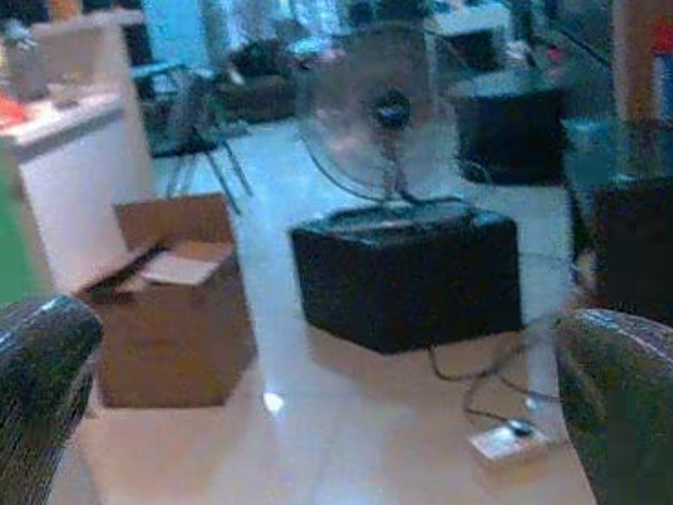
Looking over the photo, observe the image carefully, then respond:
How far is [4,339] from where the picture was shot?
77 millimetres

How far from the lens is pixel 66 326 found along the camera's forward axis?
0.088 m

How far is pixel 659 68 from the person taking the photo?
138.5cm

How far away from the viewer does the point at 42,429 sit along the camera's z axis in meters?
0.080

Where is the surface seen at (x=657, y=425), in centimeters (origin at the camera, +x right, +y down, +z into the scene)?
(3.3, 1.8, 8.0)

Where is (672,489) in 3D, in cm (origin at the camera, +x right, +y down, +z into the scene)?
(3.3, 2.4, 7.7)

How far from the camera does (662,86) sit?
1394 mm

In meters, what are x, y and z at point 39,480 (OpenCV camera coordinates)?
(-0.034, 0.026, 0.081)

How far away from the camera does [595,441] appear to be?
0.092 meters

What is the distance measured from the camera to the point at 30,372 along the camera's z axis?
0.077 meters

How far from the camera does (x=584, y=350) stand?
94 mm

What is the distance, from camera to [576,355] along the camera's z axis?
0.096 meters
